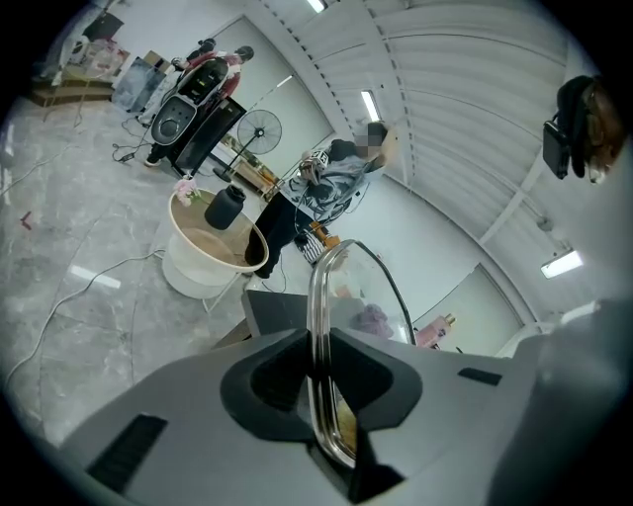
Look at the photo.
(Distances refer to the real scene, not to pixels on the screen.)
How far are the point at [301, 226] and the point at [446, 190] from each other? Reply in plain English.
I'd say 2.965 m.
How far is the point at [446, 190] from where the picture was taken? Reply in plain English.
2.130 m from the camera.
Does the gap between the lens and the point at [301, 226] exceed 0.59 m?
Yes
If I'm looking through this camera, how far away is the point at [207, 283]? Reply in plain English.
0.679 m, roughly.
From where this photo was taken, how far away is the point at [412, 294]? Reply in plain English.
It's about 2.417 m away.
